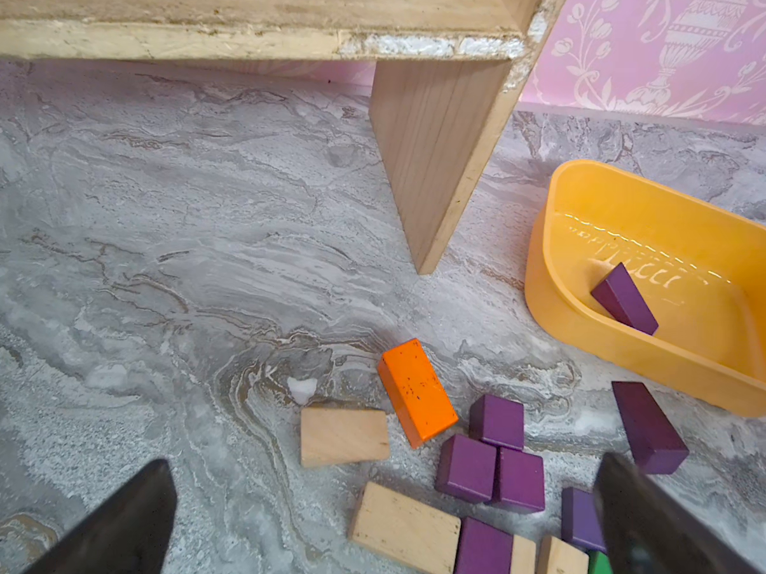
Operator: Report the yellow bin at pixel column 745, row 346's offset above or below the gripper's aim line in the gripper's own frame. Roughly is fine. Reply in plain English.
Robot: The TCP, moving up or down in the end effector's frame to center on the yellow bin at pixel column 745, row 346, needs to go 18 cm down.
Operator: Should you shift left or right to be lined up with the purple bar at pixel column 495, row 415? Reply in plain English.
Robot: Right for the purple bar at pixel column 495, row 415.
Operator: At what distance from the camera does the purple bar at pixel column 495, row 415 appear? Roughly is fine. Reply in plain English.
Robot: The purple bar at pixel column 495, row 415 sits about 29 cm away.
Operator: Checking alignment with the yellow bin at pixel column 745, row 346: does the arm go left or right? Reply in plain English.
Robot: Going by the photo, right.
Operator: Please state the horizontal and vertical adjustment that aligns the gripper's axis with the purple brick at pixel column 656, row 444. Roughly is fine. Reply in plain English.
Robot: To line the gripper up with the purple brick at pixel column 656, row 444 in its own frame, it should move 19 cm right and 18 cm down.
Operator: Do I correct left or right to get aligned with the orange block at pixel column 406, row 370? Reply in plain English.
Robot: That's right.
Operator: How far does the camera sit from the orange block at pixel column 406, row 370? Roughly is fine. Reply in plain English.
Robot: It's about 30 cm away.
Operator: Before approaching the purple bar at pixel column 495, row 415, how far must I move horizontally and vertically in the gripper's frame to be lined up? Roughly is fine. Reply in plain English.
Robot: To line the gripper up with the purple bar at pixel column 495, row 415 in its own frame, it should move 7 cm right and 15 cm down.
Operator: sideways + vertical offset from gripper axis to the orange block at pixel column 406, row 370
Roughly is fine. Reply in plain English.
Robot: The alignment correction needed for the orange block at pixel column 406, row 370 in the gripper's own frame is 1 cm right and 13 cm down.
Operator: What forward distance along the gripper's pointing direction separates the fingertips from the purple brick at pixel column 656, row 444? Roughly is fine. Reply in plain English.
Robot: Looks like 15 cm.
